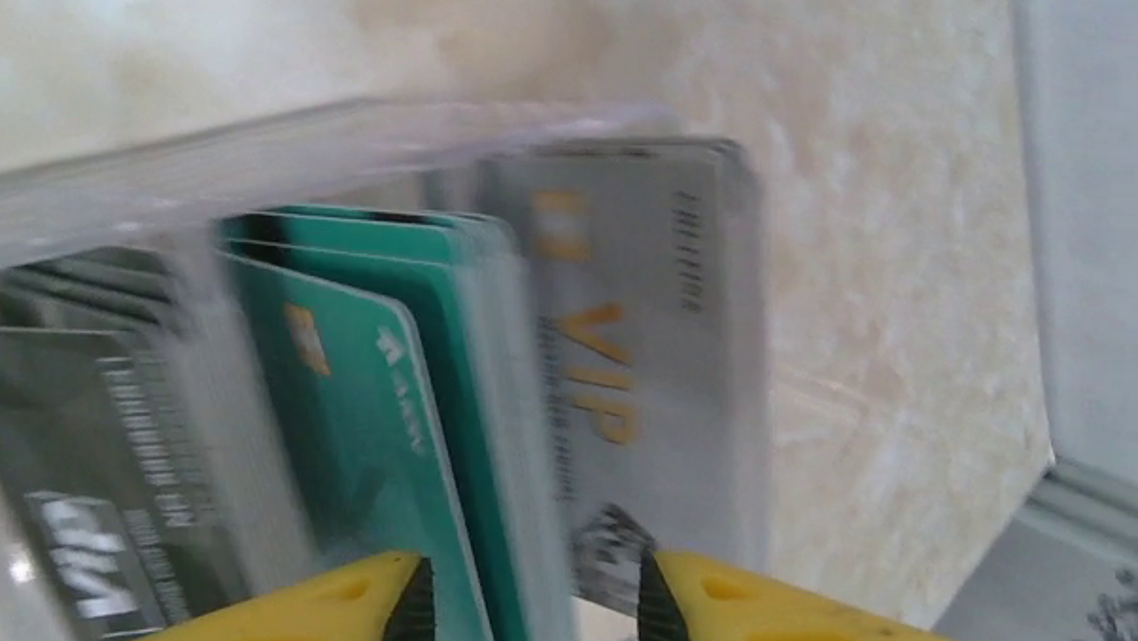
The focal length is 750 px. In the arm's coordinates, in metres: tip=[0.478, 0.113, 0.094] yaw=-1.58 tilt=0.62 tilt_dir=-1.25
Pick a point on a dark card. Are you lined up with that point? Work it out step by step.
Dark card: at (82, 490)
Spot straight below the gripper: (477, 533)
Offset right in the picture ≈ -0.046 m
Offset up in the picture ≈ 0.007 m
Picture right, in the arm's axes = (cos(yaw), sin(yaw)) = (cos(-1.58), sin(-1.58)) = (-0.009, -1.000)
Picture up, in the arm's axes = (-sin(yaw), cos(yaw)) = (1.000, -0.009)
Move = offset right * picture right + offset up * picture up = -0.046 * (-0.009, -1.000) + 0.007 * (1.000, -0.009) = (0.007, 0.046) m
Goal = tip + move = (0.478, 0.113) + (0.007, 0.046) = (0.485, 0.159) m
Length of the move = sqrt(0.007^2 + 0.046^2) = 0.047 m
Lined up (within 0.02 m)? 0.047 >= 0.02, so no
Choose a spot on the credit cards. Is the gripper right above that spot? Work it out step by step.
Credit cards: at (384, 415)
Spot straight below the gripper: (477, 533)
Offset right in the picture ≈ -0.010 m
Offset up in the picture ≈ 0.019 m
Picture right, in the arm's axes = (cos(yaw), sin(yaw)) = (cos(-1.58), sin(-1.58)) = (-0.009, -1.000)
Picture up, in the arm's axes = (-sin(yaw), cos(yaw)) = (1.000, -0.009)
Move = offset right * picture right + offset up * picture up = -0.010 * (-0.009, -1.000) + 0.019 * (1.000, -0.009) = (0.019, 0.010) m
Goal = tip + move = (0.478, 0.113) + (0.019, 0.010) = (0.497, 0.123) m
Length of the move = sqrt(0.019^2 + 0.010^2) = 0.021 m
Lined up (within 0.02 m)? 0.021 >= 0.02, so no
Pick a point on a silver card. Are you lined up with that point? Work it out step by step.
Silver card: at (637, 337)
Spot straight below the gripper: (477, 533)
Offset right in the picture ≈ 0.030 m
Offset up in the picture ≈ 0.023 m
Picture right, in the arm's axes = (cos(yaw), sin(yaw)) = (cos(-1.58), sin(-1.58)) = (-0.009, -1.000)
Picture up, in the arm's axes = (-sin(yaw), cos(yaw)) = (1.000, -0.009)
Move = offset right * picture right + offset up * picture up = 0.030 * (-0.009, -1.000) + 0.023 * (1.000, -0.009) = (0.023, -0.030) m
Goal = tip + move = (0.478, 0.113) + (0.023, -0.030) = (0.501, 0.083) m
Length of the move = sqrt(0.023^2 + (-0.030)^2) = 0.038 m
Lined up (within 0.02 m)? 0.038 >= 0.02, so no
